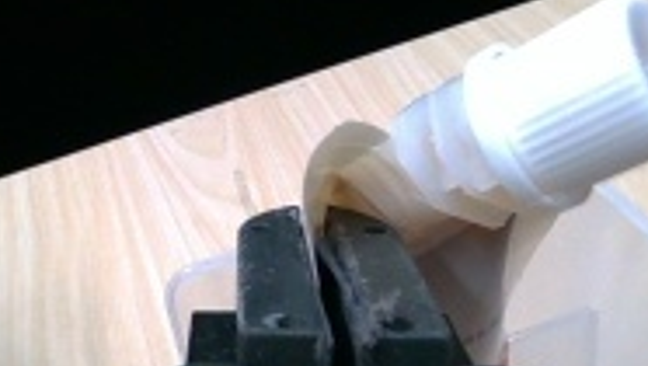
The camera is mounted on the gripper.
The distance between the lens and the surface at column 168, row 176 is 398 millimetres.
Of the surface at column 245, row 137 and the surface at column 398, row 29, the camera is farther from the surface at column 398, row 29.
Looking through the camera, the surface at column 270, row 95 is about 443 millimetres away.
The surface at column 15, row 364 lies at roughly 312 millimetres from the camera.
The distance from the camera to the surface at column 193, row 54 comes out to 987 millimetres.
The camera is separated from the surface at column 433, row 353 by 75 millimetres.
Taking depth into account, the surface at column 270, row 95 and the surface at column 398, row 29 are 663 millimetres apart.
